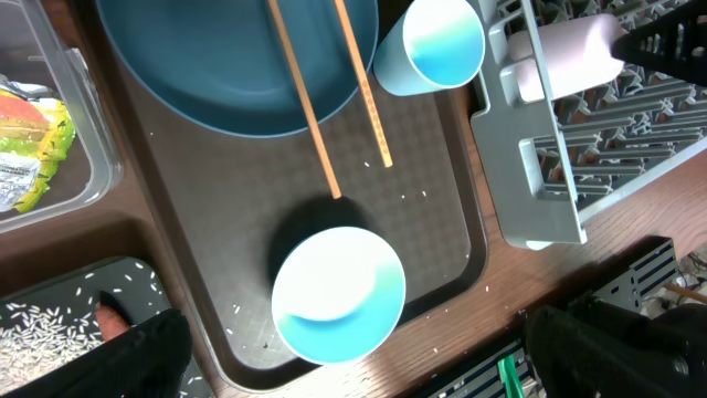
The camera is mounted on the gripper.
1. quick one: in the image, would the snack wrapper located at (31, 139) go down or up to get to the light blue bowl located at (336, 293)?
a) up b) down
b
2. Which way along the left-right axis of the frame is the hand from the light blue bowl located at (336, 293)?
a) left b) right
b
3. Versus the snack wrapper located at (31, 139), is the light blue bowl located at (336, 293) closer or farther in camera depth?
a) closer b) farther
b
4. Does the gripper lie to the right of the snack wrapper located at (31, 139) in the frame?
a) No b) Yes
b
